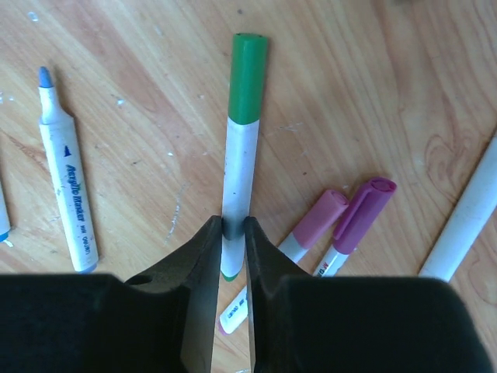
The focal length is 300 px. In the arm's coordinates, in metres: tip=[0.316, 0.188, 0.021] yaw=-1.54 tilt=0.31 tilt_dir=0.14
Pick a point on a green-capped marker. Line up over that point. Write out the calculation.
Green-capped marker: at (249, 46)
Going straight down, the gripper lands at: (233, 224)
Gap right in the image ≈ 0.008 m
Gap up in the image ≈ 0.082 m
Image right, in the arm's axes = (cos(yaw), sin(yaw)) = (cos(-1.54), sin(-1.54)) = (0.031, -1.000)
Image up, in the arm's axes = (-sin(yaw), cos(yaw)) = (1.000, 0.031)
Move = gap right × image right + gap up × image up = 0.008 × (0.031, -1.000) + 0.082 × (1.000, 0.031) = (0.082, -0.005) m
Target = tip + move = (0.316, 0.188) + (0.082, -0.005) = (0.398, 0.183) m
Distance to move = √(0.082² + (-0.005)²) = 0.082 m
Lined up before moving (within 0.02 m)? 0.082 ≥ 0.02, so no
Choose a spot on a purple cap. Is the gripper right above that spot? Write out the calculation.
Purple cap: at (373, 194)
Going straight down, the gripper lands at: (233, 224)
Gap right in the image ≈ 0.062 m
Gap up in the image ≈ 0.023 m
Image right, in the arm's axes = (cos(yaw), sin(yaw)) = (cos(-1.54), sin(-1.54)) = (0.031, -1.000)
Image up, in the arm's axes = (-sin(yaw), cos(yaw)) = (1.000, 0.031)
Move = gap right × image right + gap up × image up = 0.062 × (0.031, -1.000) + 0.023 × (1.000, 0.031) = (0.025, -0.061) m
Target = tip + move = (0.316, 0.188) + (0.025, -0.061) = (0.341, 0.127) m
Distance to move = √(0.025² + (-0.061)²) = 0.066 m
Lined up (within 0.02 m)? 0.066 ≥ 0.02, so no
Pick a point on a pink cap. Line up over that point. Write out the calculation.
Pink cap: at (331, 203)
Going straight down, the gripper lands at: (233, 224)
Gap right in the image ≈ 0.045 m
Gap up in the image ≈ 0.016 m
Image right, in the arm's axes = (cos(yaw), sin(yaw)) = (cos(-1.54), sin(-1.54)) = (0.031, -1.000)
Image up, in the arm's axes = (-sin(yaw), cos(yaw)) = (1.000, 0.031)
Move = gap right × image right + gap up × image up = 0.045 × (0.031, -1.000) + 0.016 × (1.000, 0.031) = (0.017, -0.045) m
Target = tip + move = (0.316, 0.188) + (0.017, -0.045) = (0.333, 0.143) m
Distance to move = √(0.017² + (-0.045)²) = 0.048 m
Lined up before moving (within 0.02 m)? 0.048 ≥ 0.02, so no
